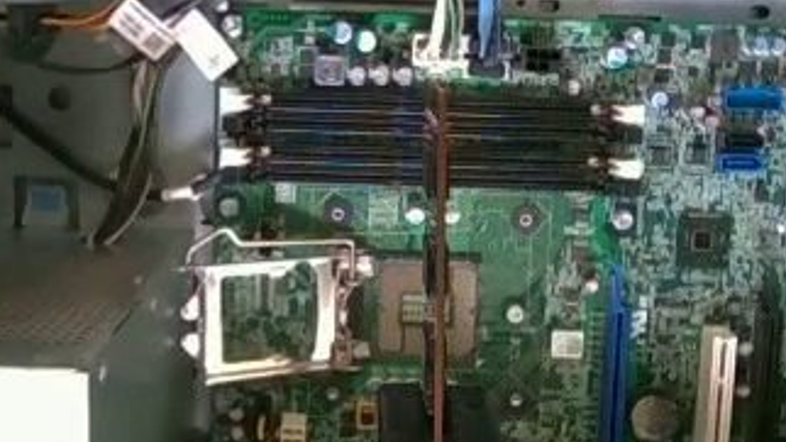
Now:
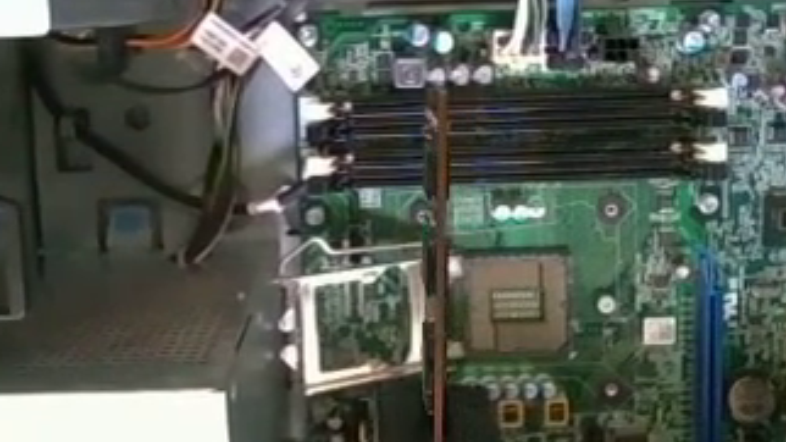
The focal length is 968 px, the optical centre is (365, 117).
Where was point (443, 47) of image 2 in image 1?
[365, 46]
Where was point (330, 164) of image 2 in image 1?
[245, 156]
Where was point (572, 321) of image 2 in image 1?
[480, 328]
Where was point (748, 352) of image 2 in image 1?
[654, 371]
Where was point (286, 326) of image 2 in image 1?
[189, 314]
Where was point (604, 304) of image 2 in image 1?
[513, 313]
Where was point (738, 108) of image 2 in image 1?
[658, 127]
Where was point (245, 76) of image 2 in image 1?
[162, 62]
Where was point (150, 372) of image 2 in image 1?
[19, 350]
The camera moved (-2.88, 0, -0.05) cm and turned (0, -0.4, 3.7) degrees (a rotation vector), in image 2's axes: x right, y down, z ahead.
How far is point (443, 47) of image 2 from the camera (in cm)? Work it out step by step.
Match in image 1: (365, 46)
Lens distortion: small
Without the rotation = (365, 46) rotated by (0, 0.4, -3.7) degrees = (367, 46)
Parallax in x = 367 - 443 = -76 px
Pixels from centre = 367 - 365 = 2 px
Depth = (focal length * move right - pixels from centre * move ahead) / parallax = (968 * (-2.88) - 2 * (-0.05)) / (-76) = (-2787.84 - (-0.1)) / (-76) = -2787.74 / (-76) = 36.7 cm
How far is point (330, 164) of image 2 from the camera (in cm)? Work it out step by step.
Match in image 1: (245, 156)
Lens distortion: small
Without the rotation = (245, 156) rotated by (0, 0.4, -3.7) degrees = (255, 163)
Parallax in x = 255 - 330 = -75 px
Pixels from centre = 255 - 365 = -110 px
Depth = (focal length * move right - pixels from centre * move ahead) / parallax = (968 * (-2.88) - (-110) * (-0.05)) / (-75) = (-2787.84 - 5.5) / (-75) = -2793.34 / (-75) = 37.2 cm
